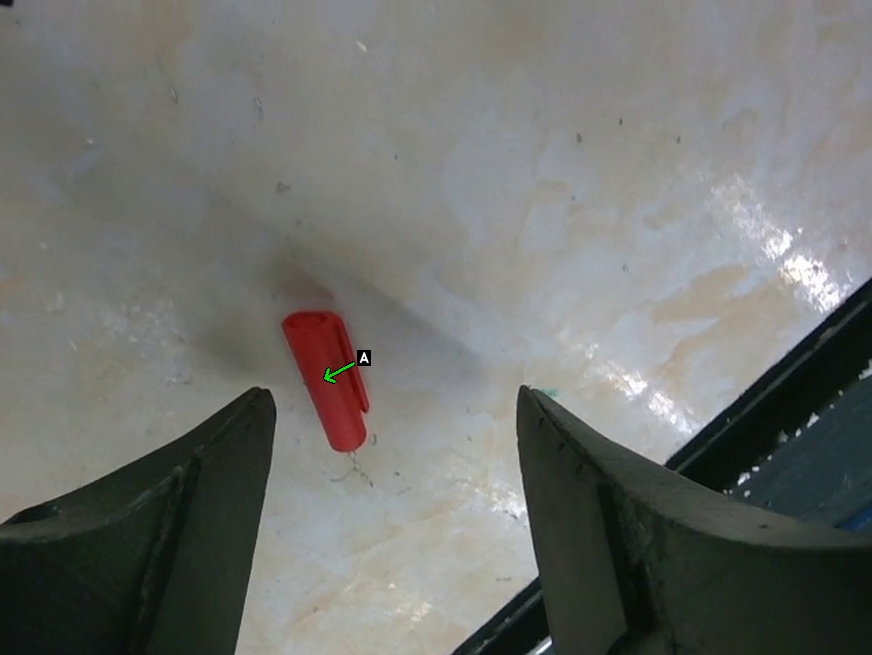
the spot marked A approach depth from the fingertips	0.3 inches.
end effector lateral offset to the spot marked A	0.7 inches left.
